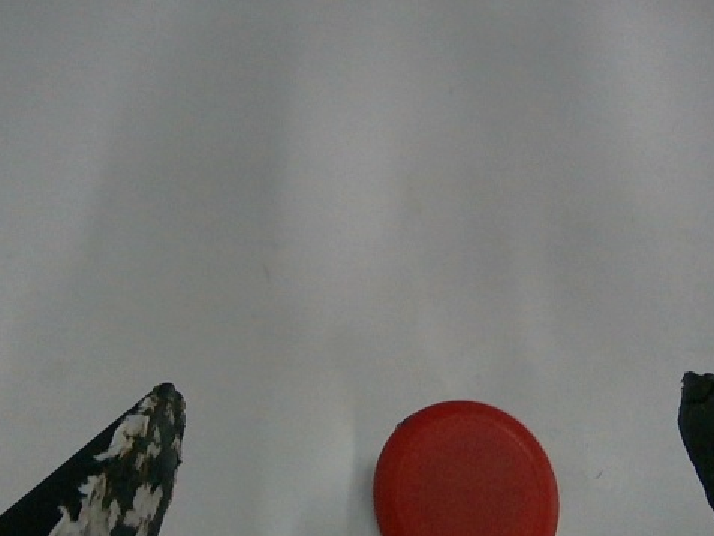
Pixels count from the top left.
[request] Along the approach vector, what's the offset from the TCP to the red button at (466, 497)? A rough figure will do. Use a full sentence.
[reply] Only counting the approach direction, the red button at (466, 497) is forward of the fingertip plane by 1 centimetre.
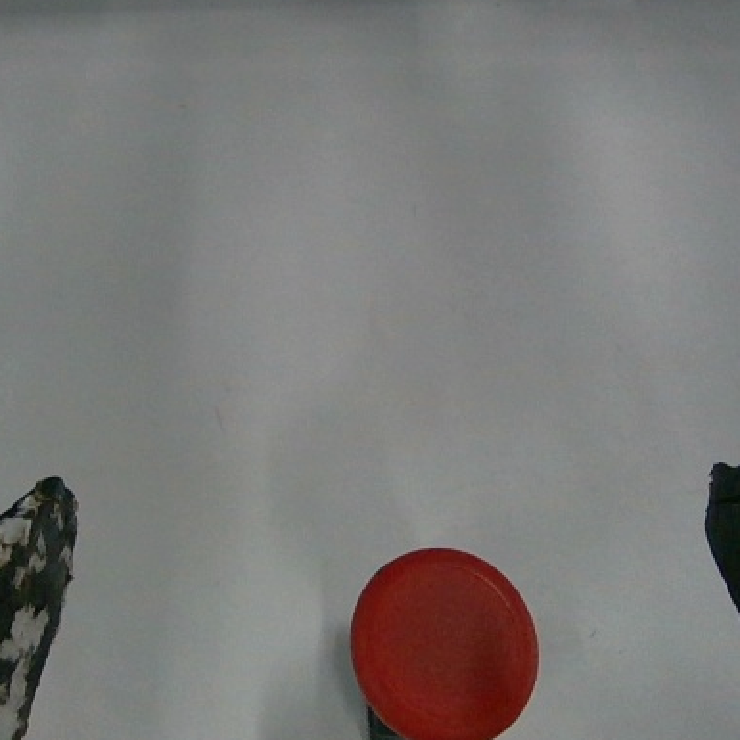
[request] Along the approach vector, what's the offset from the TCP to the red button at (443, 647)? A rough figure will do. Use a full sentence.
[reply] Only counting the approach direction, the red button at (443, 647) is forward of the fingertip plane by 3 centimetres.
